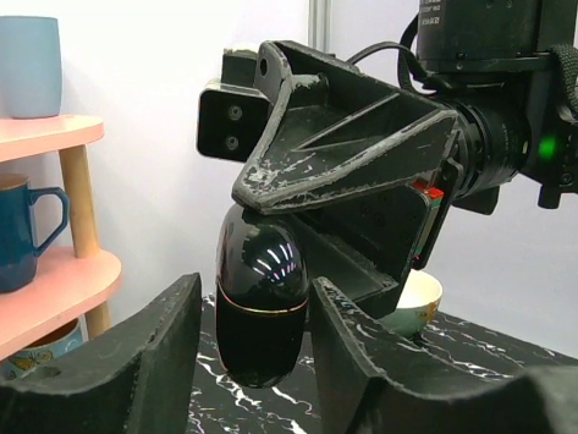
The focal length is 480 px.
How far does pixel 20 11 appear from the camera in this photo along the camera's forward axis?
1.764 ft

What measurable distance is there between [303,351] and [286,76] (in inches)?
23.34

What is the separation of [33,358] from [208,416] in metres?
0.22

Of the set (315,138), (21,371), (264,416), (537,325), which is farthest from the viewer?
(537,325)

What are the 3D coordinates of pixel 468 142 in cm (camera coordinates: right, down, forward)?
(8.2, -3.4, 22.4)

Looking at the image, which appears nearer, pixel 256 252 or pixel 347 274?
pixel 256 252

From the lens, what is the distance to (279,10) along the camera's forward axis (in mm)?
860

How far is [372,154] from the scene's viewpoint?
149mm

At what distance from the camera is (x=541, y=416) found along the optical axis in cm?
3.9

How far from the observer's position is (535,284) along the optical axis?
0.80 metres

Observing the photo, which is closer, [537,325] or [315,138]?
[315,138]

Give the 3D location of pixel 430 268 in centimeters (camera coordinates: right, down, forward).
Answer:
(26.6, 9.7, 91.3)

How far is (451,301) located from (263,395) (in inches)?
16.95

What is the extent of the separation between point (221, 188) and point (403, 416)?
81.0 centimetres

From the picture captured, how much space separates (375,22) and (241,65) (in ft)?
2.28

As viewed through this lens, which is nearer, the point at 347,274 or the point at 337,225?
the point at 347,274

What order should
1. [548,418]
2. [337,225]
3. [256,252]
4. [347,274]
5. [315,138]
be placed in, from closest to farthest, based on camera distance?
[548,418], [256,252], [315,138], [347,274], [337,225]

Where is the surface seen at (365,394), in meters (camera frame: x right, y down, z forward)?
(0.013, 0.030, 0.082)

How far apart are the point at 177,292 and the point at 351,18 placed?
34.72 inches

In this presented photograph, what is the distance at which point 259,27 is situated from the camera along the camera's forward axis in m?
0.83

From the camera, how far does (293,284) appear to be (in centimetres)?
12.4

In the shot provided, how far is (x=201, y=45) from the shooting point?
2.450 feet

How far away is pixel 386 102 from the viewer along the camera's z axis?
0.562 ft
